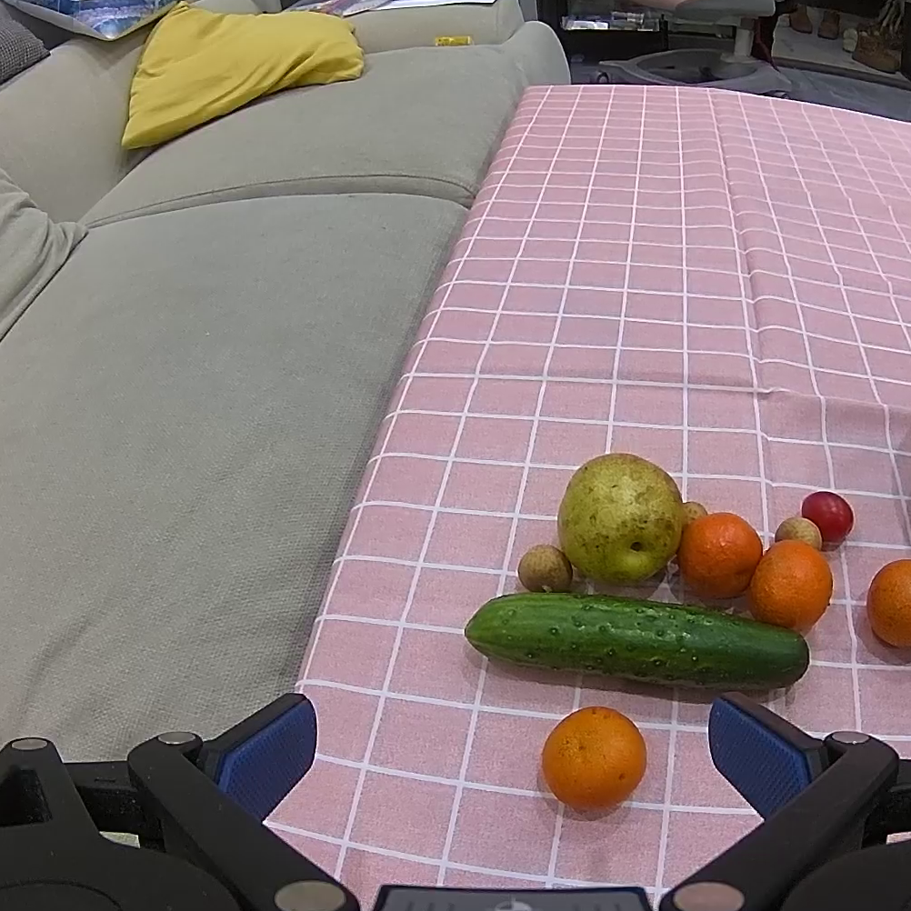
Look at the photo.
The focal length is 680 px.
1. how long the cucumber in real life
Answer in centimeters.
15.8 centimetres
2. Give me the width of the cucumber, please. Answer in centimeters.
3.6 centimetres
